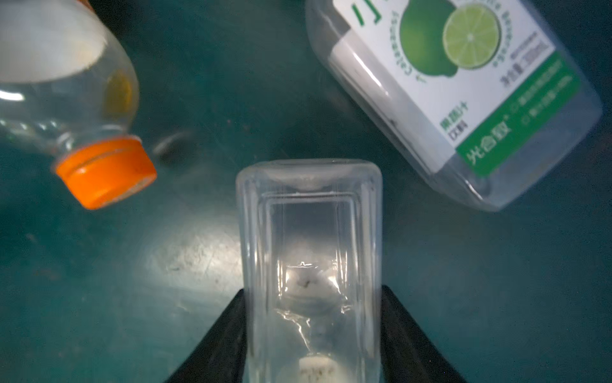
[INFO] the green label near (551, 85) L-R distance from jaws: 3.9 in to the right
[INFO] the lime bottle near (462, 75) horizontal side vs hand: right
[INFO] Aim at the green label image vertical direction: up
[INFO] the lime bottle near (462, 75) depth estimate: 3.4 in
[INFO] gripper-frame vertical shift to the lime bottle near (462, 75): 3.3 in up
